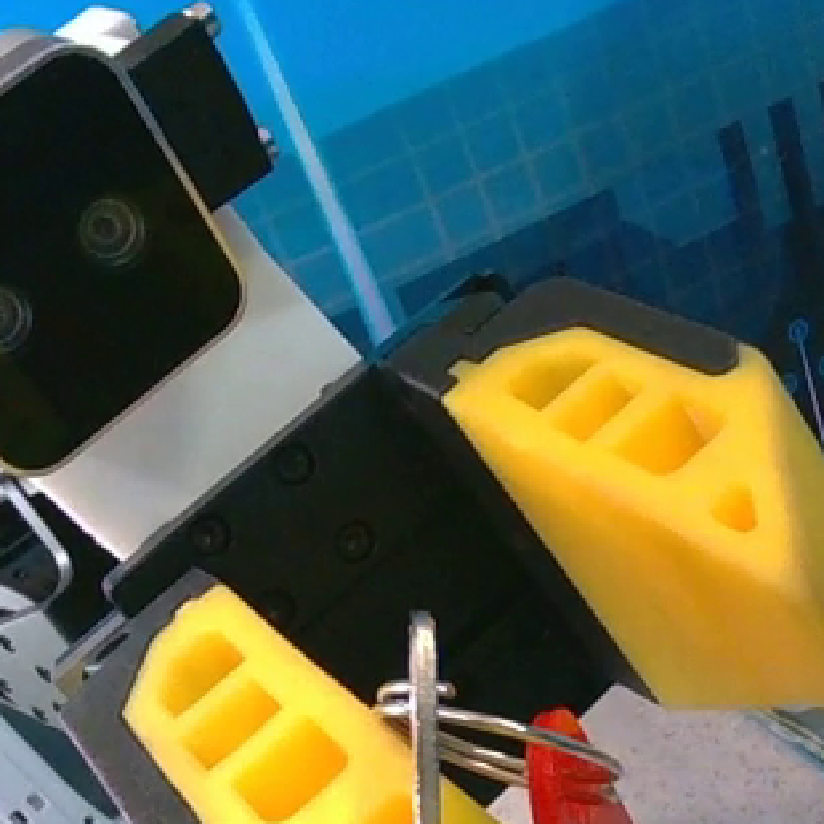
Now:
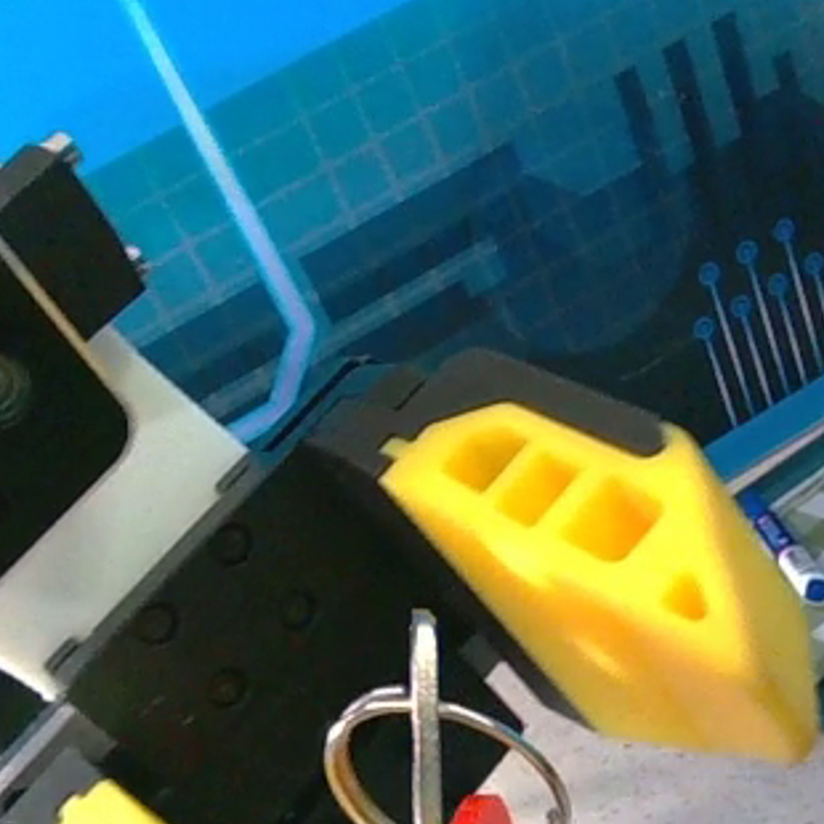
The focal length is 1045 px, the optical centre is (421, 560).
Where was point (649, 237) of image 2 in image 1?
[741, 290]
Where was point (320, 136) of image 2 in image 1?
[425, 171]
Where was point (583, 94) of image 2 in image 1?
[686, 145]
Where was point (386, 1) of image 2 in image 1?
[501, 44]
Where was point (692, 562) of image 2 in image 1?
moved
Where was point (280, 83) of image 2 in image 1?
[391, 117]
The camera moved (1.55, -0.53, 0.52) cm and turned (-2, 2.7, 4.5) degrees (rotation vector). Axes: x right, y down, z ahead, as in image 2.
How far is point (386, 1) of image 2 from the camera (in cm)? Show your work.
Match in image 1: (501, 44)
Lens distortion: small
With the camera's turn undone = (501, 44) rotated by (2, -2.7, -4.5) degrees = (410, -4)
Parallax in x = 410 - 386 = 24 px
Pixels from centre = 410 - 421 = -11 px
Depth = (focal length * move right - pixels from centre * move ahead) / parallax = (1045 * 1.55 - (-11) * 0.52) / 24 = (1619.75 - (-5.72)) / 24 = 1625.47 / 24 = 67.7 cm
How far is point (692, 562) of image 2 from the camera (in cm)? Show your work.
Match in image 1: it moved, so can't triangulate
Depth by eye ≈ 11.6 cm
